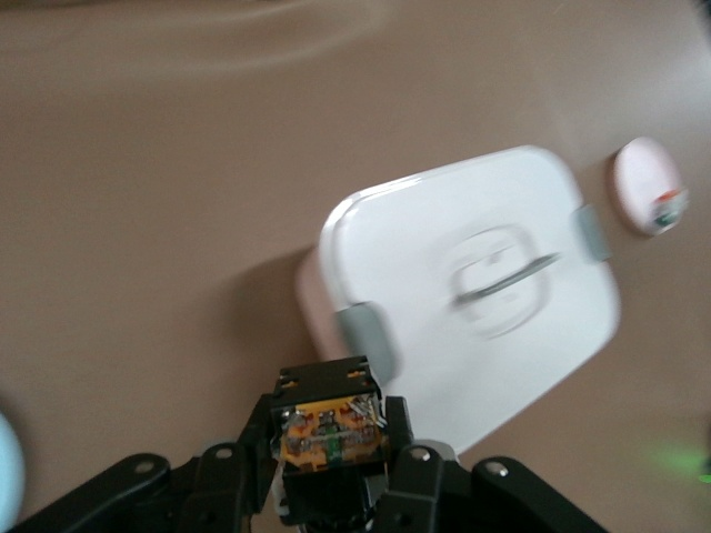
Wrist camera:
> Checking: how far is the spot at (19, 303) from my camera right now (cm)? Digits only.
36.4
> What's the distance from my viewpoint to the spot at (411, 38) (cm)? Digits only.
62.1
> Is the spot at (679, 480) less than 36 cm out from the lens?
nope
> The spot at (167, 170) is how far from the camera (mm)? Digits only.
437
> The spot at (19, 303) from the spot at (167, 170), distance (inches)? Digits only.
7.0
